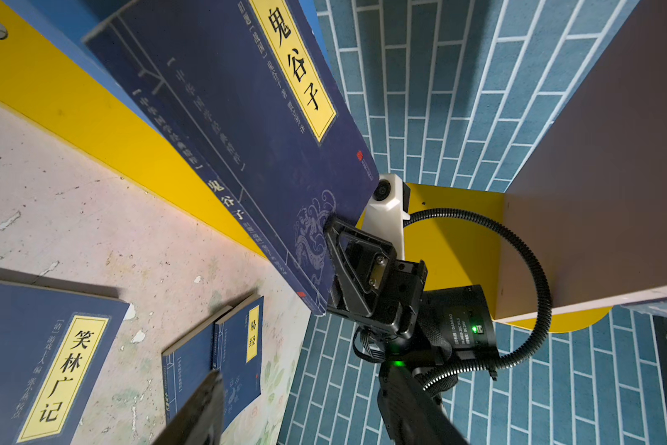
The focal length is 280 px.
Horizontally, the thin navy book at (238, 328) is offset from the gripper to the left.
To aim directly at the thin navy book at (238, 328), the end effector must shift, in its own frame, down.
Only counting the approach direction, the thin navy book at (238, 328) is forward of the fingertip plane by 27 cm.
